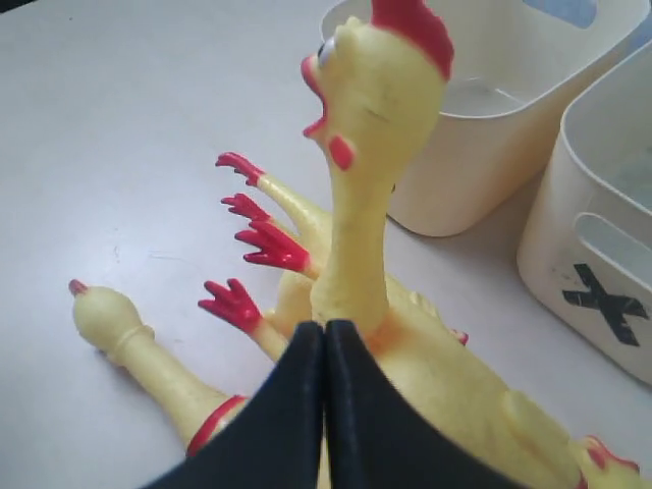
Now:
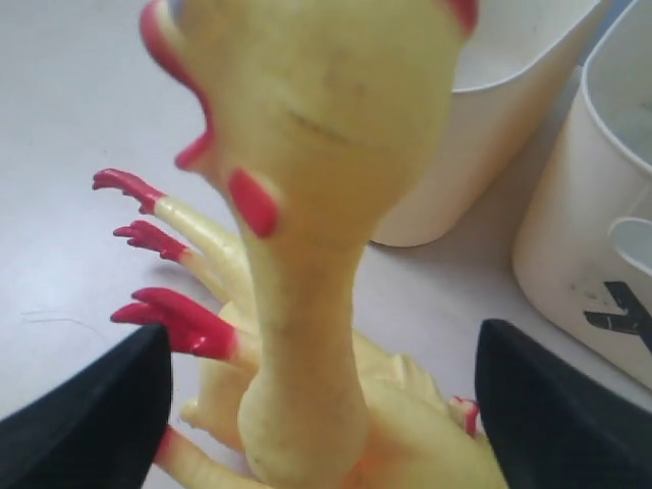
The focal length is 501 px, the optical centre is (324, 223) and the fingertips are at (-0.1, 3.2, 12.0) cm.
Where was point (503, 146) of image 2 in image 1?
[514, 167]
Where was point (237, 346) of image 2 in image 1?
[309, 263]
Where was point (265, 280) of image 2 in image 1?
[341, 197]
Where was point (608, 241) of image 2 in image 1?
[573, 231]
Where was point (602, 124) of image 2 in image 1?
[570, 150]
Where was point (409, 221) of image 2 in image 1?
[434, 215]
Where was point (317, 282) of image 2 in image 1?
[367, 198]
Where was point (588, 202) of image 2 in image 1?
[560, 202]
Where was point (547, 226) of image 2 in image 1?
[537, 223]
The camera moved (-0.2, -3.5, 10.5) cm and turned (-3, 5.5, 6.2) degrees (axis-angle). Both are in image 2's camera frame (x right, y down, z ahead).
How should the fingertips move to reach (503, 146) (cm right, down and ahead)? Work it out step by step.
Same point in image 1: (514, 167)
Lens distortion: small
With the camera's turn undone = (514, 167) rotated by (3, -5.5, -6.2) degrees = (454, 125)
Shift in x = 454 - 503 = -49 px
Pixels from centre = 454 - 324 = 130 px
Depth = (focal length · move right - pixels from centre · move ahead) / shift = (501 · (-0.2) - 130 · 10.5) / (-49) = (-100.2 - 1365) / (-49) = -1465.2 / (-49) = 29.9 cm
Right of the camera = (x - centre x) · depth / focal length = (503 - 324) · 29.9 / 501 = 10.7 cm
Down from the camera = (y - centre y) · depth / focal length = (146 - 223) · 29.9 / 501 = -4.6 cm
From the fingertips = (right, down, depth) - fingertips = (10.7, -4.6, 29.9) - (-0.1, 3.2, 12.0) = (10.8, -7.8, 17.9) cm
Between the fingers? no
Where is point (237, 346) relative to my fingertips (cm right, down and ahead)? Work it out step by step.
Same point in image 1: (309, 263)
Lens distortion: small
With the camera's turn undone = (309, 263) rotated by (3, -5.5, -6.2) degrees = (264, 241)
Shift in y = 241 - 346 = -105 px
Pixels from centre = 241 - 223 = 18 px
Depth = (focal length · move down - pixels from centre · move ahead) / shift = (501 · (-3.5) - 18 · 10.5) / (-105) = (-1753.5 - 189) / (-105) = -1942.5 / (-105) = 18.5 cm
Right of the camera = (x - centre x) · depth / focal length = (237 - 324) · 18.5 / 501 = -3.2 cm
Down from the camera = (y - centre y) · depth / focal length = (346 - 223) · 18.5 / 501 = 4.5 cm
From the fingertips = (right, down, depth) - fingertips = (-3.2, 4.5, 18.5) - (-0.1, 3.2, 12.0) = (-3.1, 1.3, 6.5) cm
Between the fingers? no
